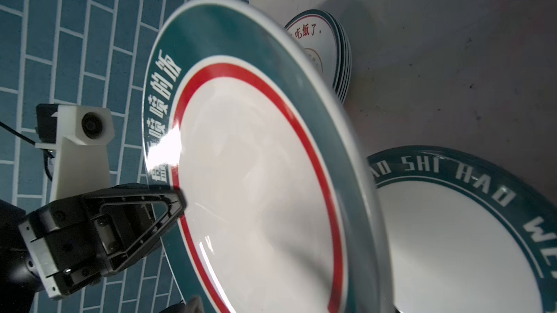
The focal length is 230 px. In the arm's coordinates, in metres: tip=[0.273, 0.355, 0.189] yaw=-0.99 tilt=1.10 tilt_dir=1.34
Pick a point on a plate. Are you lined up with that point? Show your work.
Plate: pixel (501, 291)
Where the gripper would land if lowered straight down: (314, 300)
Error right in the picture: about 0.037 m
Error up in the picture: about -0.007 m (measured parallel to the ground, though from here the point appears above the landing spot)
Picture right, in the arm's axes = (cos(yaw), sin(yaw)) = (cos(-0.99), sin(-0.99)) = (0.549, -0.836)
Picture up, in the arm's axes = (-sin(yaw), cos(yaw)) = (0.836, 0.549)
Move = error right * picture right + error up * picture up = 0.037 * (0.549, -0.836) + (-0.007) * (0.836, 0.549) = (0.014, -0.035) m
New position = tip + move = (0.273, 0.355) + (0.014, -0.035) = (0.287, 0.320) m
Length of the move = sqrt(0.014^2 + (-0.035)^2) = 0.038 m
Lined up (within 0.02 m)? 0.038 >= 0.02, so no
